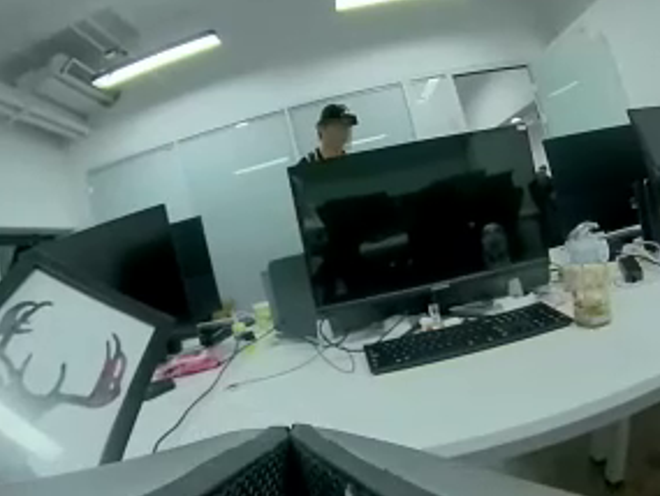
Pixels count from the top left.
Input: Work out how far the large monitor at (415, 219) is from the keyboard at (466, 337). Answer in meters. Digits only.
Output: 0.286
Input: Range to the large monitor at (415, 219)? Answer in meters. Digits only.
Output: 0.775
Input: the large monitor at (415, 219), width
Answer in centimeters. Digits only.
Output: 34.5
